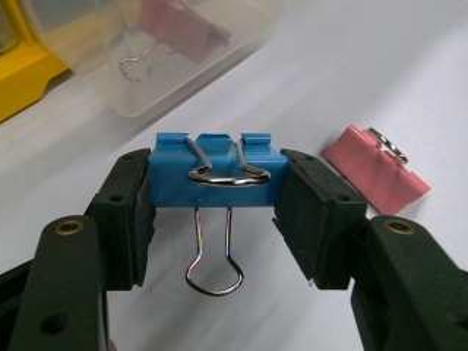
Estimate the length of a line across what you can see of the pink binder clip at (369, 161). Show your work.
Physical size ≈ 4.1 cm
Opposite edges: (342, 134), (410, 202)
Size in the image = √((410 − 342)² + (202 − 134)²) = 96 px
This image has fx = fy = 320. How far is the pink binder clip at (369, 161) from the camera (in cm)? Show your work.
Depth = focal length × physical size ÷ size in the image = 320 × 4.1 ÷ 96 = 13.7 cm
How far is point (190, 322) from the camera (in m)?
0.120
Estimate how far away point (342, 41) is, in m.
0.213
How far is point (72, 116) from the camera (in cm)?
17.2
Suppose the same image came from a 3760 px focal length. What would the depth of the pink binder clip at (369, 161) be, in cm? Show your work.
Depth = focal length × physical size ÷ size in the image = 3760 × 4.1 ÷ 96 = 160.6 cm
